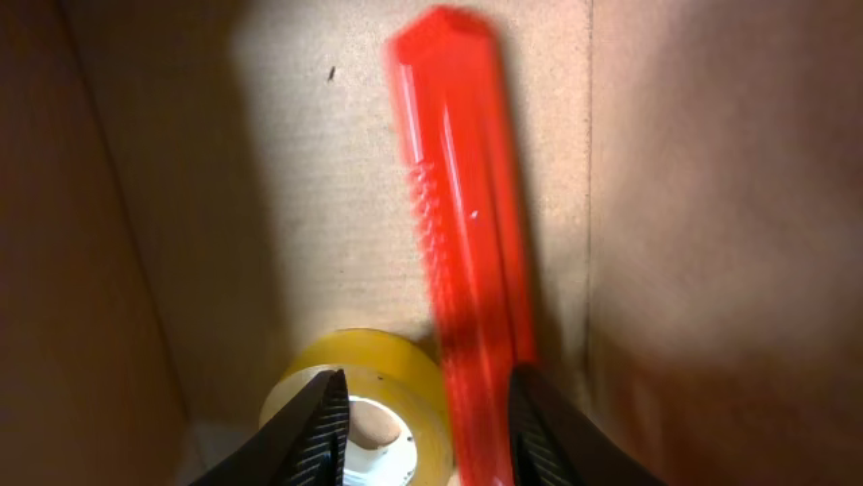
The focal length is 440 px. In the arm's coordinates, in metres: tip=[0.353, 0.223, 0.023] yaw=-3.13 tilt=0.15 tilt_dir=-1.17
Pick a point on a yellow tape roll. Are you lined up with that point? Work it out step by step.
Yellow tape roll: pixel (394, 377)
Going straight down, the gripper lands at: (434, 329)
Error right in the picture ≈ -0.010 m
Error up in the picture ≈ -0.007 m
Picture right, in the arm's axes = (cos(yaw), sin(yaw)) = (cos(-3.13), sin(-3.13)) = (-1.000, -0.012)
Picture up, in the arm's axes = (-sin(yaw), cos(yaw)) = (0.012, -1.000)
Move = error right × picture right + error up × picture up = -0.010 × (-1.000, -0.012) + (-0.007) × (0.012, -1.000) = (0.010, 0.007) m
Target = tip + move = (0.353, 0.223) + (0.010, 0.007) = (0.363, 0.230) m
Distance to move = √(0.010² + 0.007²) = 0.012 m
Lined up (within 0.02 m)? 0.012 < 0.02, so yes
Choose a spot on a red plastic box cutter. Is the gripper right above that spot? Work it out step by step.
Red plastic box cutter: pixel (445, 56)
Going straight down, the gripper lands at: (434, 329)
Error right in the picture ≈ 0.003 m
Error up in the picture ≈ 0.072 m
Picture right, in the arm's axes = (cos(yaw), sin(yaw)) = (cos(-3.13), sin(-3.13)) = (-1.000, -0.012)
Picture up, in the arm's axes = (-sin(yaw), cos(yaw)) = (0.012, -1.000)
Move = error right × picture right + error up × picture up = 0.003 × (-1.000, -0.012) + 0.072 × (0.012, -1.000) = (-0.002, -0.072) m
Target = tip + move = (0.353, 0.223) + (-0.002, -0.072) = (0.351, 0.151) m
Distance to move = √((-0.002)² + (-0.072)²) = 0.072 m
Lined up (within 0.02 m)? 0.072 ≥ 0.02, so no
